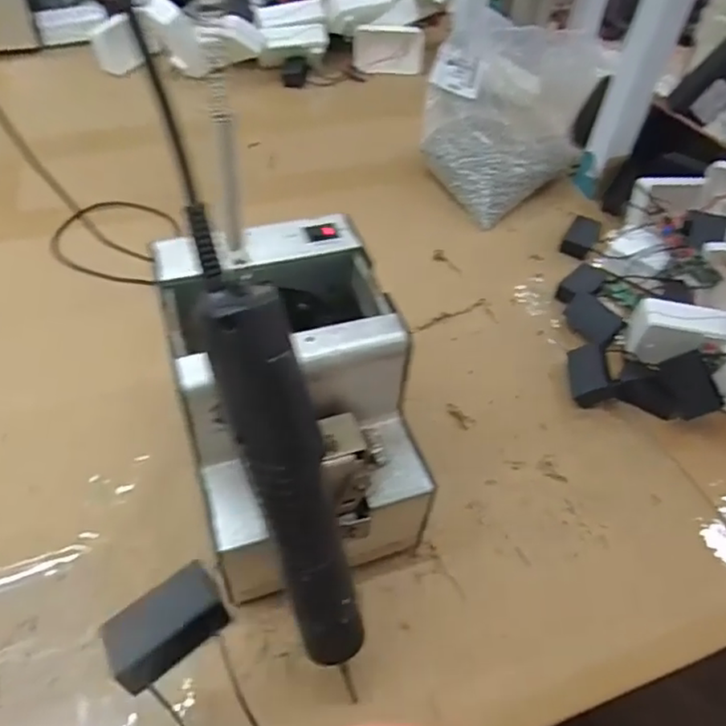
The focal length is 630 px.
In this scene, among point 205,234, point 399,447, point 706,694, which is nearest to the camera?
point 205,234

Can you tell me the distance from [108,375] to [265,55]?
0.53m

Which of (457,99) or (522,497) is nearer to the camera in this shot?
(522,497)

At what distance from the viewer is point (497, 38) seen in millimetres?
682

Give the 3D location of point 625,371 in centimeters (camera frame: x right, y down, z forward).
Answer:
(20.7, 0.7, 49.2)

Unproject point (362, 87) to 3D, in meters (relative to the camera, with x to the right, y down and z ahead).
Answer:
(0.000, -0.362, 0.820)

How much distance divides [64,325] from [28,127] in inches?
12.53

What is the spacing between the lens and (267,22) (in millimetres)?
808

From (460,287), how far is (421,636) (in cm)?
31.4

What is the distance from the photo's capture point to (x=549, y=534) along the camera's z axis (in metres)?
0.43

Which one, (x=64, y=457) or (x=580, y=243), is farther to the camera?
(x=580, y=243)

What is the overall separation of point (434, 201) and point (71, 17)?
0.56 m

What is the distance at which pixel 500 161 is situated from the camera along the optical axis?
647 millimetres

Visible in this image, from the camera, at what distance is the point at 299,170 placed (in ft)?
2.24

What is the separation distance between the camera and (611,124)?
0.63 meters

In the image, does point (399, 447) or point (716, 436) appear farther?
point (716, 436)

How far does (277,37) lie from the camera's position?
0.82 m

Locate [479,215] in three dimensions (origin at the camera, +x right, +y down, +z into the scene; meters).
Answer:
(0.121, -0.153, 0.647)

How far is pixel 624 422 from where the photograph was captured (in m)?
0.49

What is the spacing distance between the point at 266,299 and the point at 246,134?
0.52 meters

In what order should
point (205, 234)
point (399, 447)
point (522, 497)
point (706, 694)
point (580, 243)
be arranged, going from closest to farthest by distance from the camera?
point (205, 234) → point (399, 447) → point (522, 497) → point (580, 243) → point (706, 694)

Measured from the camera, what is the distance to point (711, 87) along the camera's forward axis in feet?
2.21

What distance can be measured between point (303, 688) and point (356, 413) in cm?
15.8
